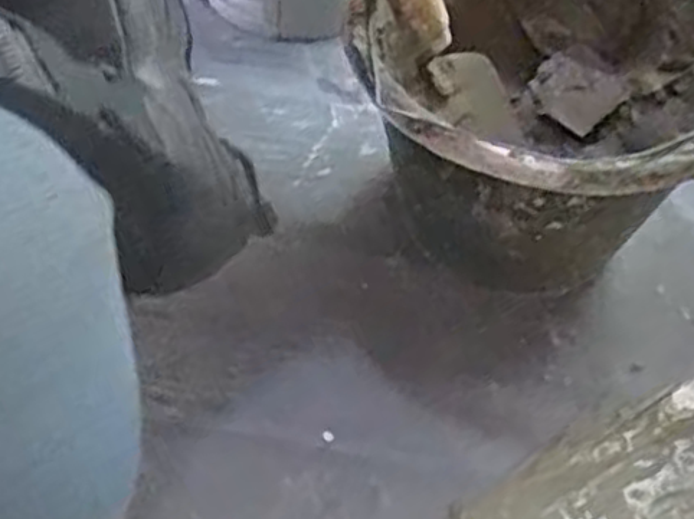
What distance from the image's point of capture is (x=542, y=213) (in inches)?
21.44

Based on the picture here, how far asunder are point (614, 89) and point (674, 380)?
0.655 feet

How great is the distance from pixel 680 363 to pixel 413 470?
0.645ft

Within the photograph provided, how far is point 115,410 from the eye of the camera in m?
0.193

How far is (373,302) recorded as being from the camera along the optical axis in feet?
2.059

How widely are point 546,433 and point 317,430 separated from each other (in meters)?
0.143

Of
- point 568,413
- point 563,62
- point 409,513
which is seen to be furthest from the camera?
point 563,62

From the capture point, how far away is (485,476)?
22.61 inches

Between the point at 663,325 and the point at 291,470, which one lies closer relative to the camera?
the point at 291,470

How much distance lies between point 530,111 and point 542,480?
26.8cm

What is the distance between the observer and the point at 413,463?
0.574 meters

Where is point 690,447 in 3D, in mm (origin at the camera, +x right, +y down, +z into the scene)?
(209, 114, 593)

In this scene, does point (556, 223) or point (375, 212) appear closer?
point (556, 223)

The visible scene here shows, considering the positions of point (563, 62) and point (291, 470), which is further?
point (563, 62)

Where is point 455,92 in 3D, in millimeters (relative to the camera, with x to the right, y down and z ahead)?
(73, -113, 632)

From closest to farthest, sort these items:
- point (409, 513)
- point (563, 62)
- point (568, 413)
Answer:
1. point (409, 513)
2. point (568, 413)
3. point (563, 62)

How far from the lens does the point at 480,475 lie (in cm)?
57.5

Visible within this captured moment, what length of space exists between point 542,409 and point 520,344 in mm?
46

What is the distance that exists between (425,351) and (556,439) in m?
0.097

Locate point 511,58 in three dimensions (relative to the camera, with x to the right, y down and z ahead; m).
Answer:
(0.123, -0.151, 0.702)

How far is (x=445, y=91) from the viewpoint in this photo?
632mm

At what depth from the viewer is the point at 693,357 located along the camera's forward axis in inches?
24.97

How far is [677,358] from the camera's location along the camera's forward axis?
633mm
